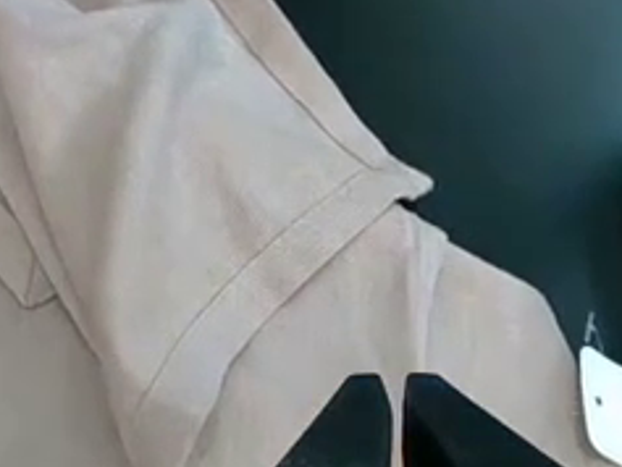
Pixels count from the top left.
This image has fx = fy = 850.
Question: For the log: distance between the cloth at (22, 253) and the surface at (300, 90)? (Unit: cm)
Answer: 10.5

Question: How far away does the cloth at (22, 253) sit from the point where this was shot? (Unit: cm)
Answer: 21.2

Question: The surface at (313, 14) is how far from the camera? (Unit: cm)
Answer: 29.7

